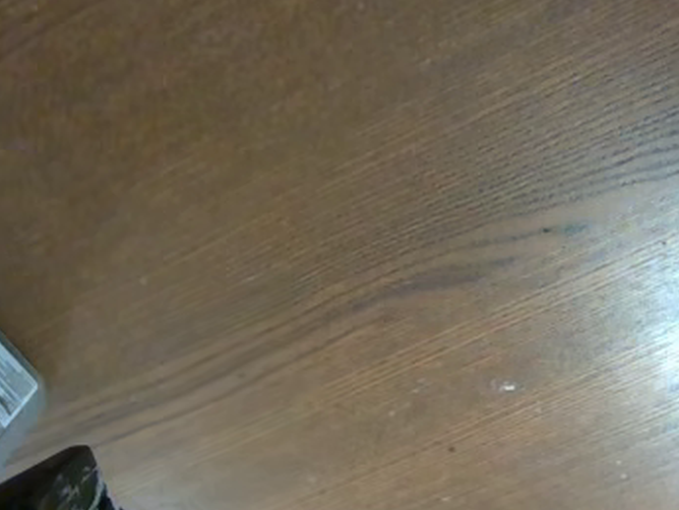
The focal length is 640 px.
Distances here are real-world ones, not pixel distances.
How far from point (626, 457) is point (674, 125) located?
0.173 m

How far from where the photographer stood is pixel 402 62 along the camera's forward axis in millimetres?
254

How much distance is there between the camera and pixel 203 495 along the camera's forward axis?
33.5 cm

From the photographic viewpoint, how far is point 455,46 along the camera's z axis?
9.86 inches

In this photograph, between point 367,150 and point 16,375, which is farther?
point 16,375

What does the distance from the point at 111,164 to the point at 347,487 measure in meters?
0.193

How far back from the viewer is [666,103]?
0.253m

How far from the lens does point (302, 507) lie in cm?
33.5

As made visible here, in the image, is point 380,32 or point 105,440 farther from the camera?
point 105,440

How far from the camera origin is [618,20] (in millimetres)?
243

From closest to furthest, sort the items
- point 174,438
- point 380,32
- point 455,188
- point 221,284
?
point 380,32 < point 455,188 < point 221,284 < point 174,438

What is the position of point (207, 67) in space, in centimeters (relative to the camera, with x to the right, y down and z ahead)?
(-5.1, -7.4, 25.9)

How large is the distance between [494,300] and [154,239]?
15.4 centimetres

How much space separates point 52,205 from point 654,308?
0.272 meters

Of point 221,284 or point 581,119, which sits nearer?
point 581,119

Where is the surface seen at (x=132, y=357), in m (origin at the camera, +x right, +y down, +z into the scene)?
(-0.094, 0.047, 0.308)

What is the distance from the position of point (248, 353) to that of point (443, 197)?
11.6 centimetres

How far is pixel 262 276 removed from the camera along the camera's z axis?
0.290 metres

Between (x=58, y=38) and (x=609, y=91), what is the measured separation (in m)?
0.220

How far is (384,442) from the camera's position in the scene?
319 millimetres

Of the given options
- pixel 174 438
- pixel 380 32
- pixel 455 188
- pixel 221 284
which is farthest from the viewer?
pixel 174 438

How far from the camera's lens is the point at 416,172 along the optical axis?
0.885ft

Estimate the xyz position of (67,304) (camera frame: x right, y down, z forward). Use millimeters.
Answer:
(-120, 22, 299)
